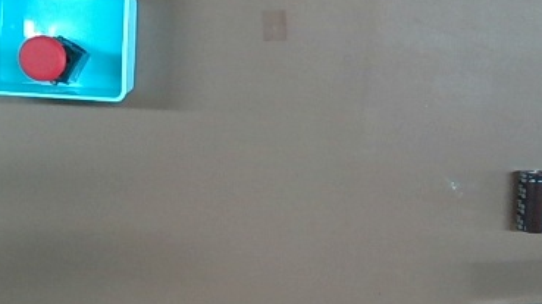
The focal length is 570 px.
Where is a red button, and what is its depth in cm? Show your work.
Location: (44, 58)
Endpoints: (19, 58), (66, 58)
Size in pixels = 66 - 19 = 47 px
Real size ≈ 3.9 cm
Depth = focal length · real size / size in pixels = 570 · 3.9 / 47 = 47.3 cm
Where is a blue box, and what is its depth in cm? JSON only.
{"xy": [5, 5], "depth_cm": 54.2}
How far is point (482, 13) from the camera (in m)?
0.572
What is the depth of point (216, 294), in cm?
58.5
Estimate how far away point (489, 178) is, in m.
0.591
